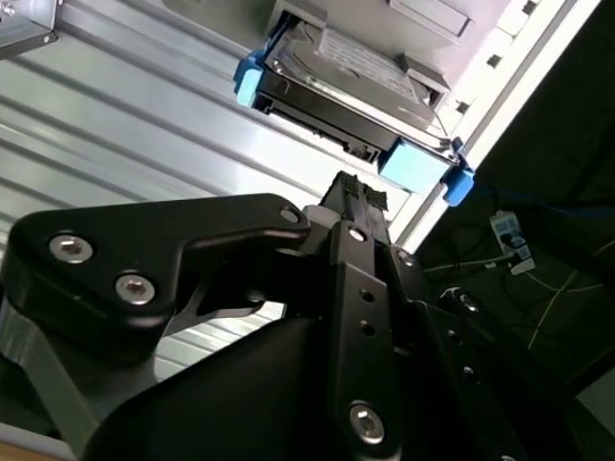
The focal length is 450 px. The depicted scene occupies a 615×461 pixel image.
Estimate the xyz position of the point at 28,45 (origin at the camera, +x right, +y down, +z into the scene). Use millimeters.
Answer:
(-189, -126, 311)

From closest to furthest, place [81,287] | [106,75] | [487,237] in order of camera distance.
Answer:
1. [81,287]
2. [106,75]
3. [487,237]

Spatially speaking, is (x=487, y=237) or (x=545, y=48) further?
(x=487, y=237)

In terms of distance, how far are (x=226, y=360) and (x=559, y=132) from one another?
1325 mm

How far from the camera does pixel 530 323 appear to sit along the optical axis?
153.6cm

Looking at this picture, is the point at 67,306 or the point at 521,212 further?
the point at 521,212

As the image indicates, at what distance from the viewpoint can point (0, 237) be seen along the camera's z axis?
1.486 ft

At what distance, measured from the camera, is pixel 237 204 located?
0.11m

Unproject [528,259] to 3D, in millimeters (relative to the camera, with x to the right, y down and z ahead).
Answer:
(691, 91, 1374)

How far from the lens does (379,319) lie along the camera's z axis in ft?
0.29

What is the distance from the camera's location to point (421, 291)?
0.372 ft

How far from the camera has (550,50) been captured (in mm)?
320

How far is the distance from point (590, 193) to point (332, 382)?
1445 millimetres

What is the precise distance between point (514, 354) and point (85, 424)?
0.09 metres

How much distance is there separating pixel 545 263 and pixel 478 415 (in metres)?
1.51

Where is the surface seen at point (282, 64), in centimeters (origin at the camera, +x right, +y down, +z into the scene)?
(-1.1, -7.4, 20.0)

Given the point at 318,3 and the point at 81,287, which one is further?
the point at 318,3

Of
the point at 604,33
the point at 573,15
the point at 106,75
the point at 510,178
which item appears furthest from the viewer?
the point at 510,178

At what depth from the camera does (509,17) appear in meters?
0.31

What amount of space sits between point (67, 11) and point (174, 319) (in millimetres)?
333

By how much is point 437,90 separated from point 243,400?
27.8 cm

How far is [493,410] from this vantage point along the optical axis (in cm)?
7.6

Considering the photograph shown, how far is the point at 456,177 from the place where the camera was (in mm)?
205
